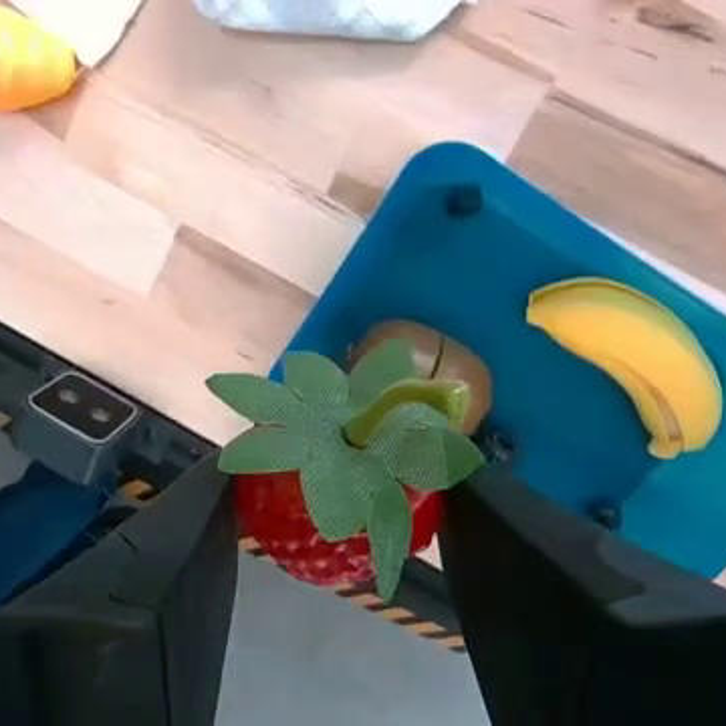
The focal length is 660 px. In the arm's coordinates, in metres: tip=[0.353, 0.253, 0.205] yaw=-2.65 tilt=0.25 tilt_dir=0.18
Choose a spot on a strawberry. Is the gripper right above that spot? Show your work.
Strawberry: pixel (335, 507)
Where the gripper would land: (346, 473)
Offset right in the image ~ 0.002 m
Offset up in the image ~ 0.004 m
Image right, in the arm's axes = (cos(yaw), sin(yaw)) = (cos(-2.65), sin(-2.65)) = (-0.882, -0.472)
Image up, in the arm's axes = (-sin(yaw), cos(yaw)) = (0.472, -0.882)
Move = offset right * image right + offset up * image up = 0.002 * (-0.882, -0.472) + 0.004 * (0.472, -0.882) = (0.000, -0.004) m
Target = tip + move = (0.353, 0.253) + (0.000, -0.004) = (0.353, 0.249) m
Distance to move = sqrt(0.000**2 + (-0.004)**2) = 0.004 m
Lined up (within 0.02 m)? 0.004 < 0.02, so yes
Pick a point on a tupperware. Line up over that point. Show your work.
Tupperware: pixel (573, 432)
Where the gripper would land: (346, 473)
Offset right in the image ~ 0.077 m
Offset up in the image ~ -0.070 m, ignoring height (the point only appears above the landing spot because of the viewpoint)
Image right, in the arm's axes = (cos(yaw), sin(yaw)) = (cos(-2.65), sin(-2.65)) = (-0.882, -0.472)
Image up, in the arm's axes = (-sin(yaw), cos(yaw)) = (0.472, -0.882)
Move = offset right * image right + offset up * image up = 0.077 * (-0.882, -0.472) + (-0.070) * (0.472, -0.882) = (-0.101, 0.025) m
Target = tip + move = (0.353, 0.253) + (-0.101, 0.025) = (0.252, 0.278) m
Distance to move = sqrt((-0.101)**2 + 0.025**2) = 0.104 m
Lined up before moving (within 0.02 m)? 0.104 >= 0.02, so no
